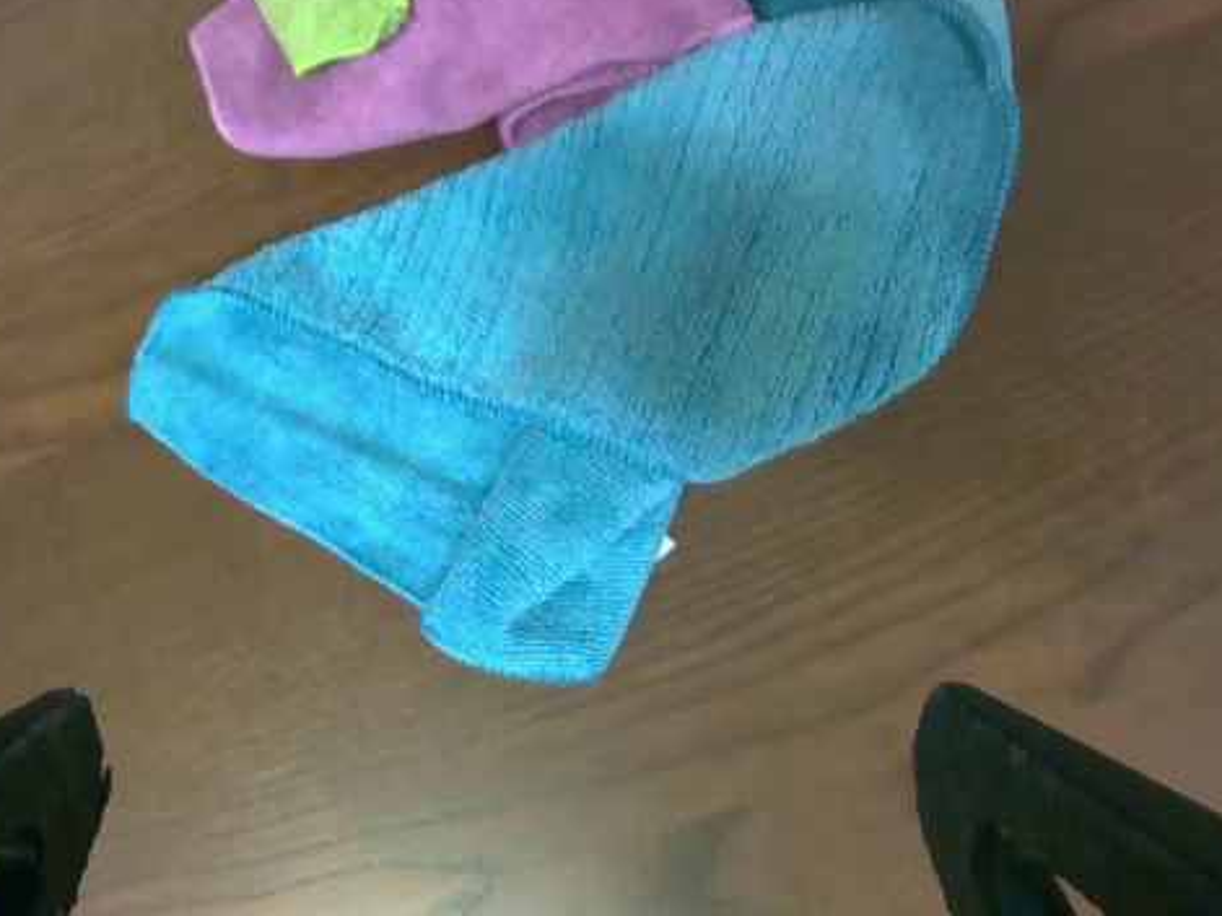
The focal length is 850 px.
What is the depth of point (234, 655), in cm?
28.0
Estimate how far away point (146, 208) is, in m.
0.322
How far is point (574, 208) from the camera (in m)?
0.270
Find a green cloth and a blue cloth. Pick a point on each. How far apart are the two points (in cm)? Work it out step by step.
Green cloth: at (310, 24), depth ≈ 27.3 cm
Blue cloth: at (551, 341), depth ≈ 26.3 cm
Difference in the image plane ≈ 13.1 cm
Depth difference = 27.3 - 26.3 = 1.0 cm
Total distance = √(difference in the image plane² + depth difference²) = √(13.1² + 1.0²) = 13.1 cm
